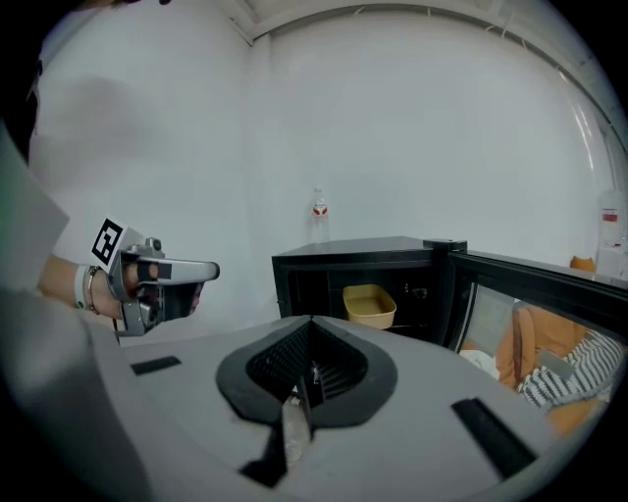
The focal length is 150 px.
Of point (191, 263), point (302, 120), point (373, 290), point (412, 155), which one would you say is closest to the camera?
point (191, 263)

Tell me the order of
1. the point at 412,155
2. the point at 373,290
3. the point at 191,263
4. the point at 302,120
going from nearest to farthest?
1. the point at 191,263
2. the point at 373,290
3. the point at 412,155
4. the point at 302,120

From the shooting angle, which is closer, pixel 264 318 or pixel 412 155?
pixel 412 155

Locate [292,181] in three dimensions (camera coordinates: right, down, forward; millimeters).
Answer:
(-104, -311, 664)

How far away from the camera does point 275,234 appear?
70.1 cm

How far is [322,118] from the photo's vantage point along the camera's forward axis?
1.881 ft

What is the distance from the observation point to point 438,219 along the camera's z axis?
0.50m

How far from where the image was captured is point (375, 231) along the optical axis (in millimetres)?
593

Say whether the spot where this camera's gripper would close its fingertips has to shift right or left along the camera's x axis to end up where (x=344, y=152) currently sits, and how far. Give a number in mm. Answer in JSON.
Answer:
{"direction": "right", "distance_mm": 138}

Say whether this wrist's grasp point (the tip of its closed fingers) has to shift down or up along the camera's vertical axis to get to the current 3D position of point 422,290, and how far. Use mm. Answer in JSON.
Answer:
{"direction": "down", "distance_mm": 43}

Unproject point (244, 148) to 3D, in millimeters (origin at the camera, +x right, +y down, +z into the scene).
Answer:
(-393, -557, 698)

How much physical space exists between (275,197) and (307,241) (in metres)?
0.27

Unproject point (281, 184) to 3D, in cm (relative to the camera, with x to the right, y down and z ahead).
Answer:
(-16.4, -30.6, 68.1)

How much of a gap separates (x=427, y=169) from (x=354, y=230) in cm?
41.0

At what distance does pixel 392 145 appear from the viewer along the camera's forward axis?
1.675 feet

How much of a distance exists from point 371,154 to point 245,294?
0.85 m

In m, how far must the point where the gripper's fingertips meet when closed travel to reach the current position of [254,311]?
0.71

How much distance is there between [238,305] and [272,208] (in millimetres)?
481

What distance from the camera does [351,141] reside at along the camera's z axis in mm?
558

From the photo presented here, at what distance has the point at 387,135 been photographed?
1.667ft

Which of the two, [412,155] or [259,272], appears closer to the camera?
[412,155]

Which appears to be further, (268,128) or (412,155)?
(268,128)

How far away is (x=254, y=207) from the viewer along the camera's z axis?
2.309 ft

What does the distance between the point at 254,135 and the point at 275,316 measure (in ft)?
3.23

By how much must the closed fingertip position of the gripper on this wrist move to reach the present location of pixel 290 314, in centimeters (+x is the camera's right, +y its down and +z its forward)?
(-5.0, 10.7, 22.8)

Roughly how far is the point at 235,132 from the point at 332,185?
57.3 centimetres

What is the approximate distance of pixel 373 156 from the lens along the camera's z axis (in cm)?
54.3
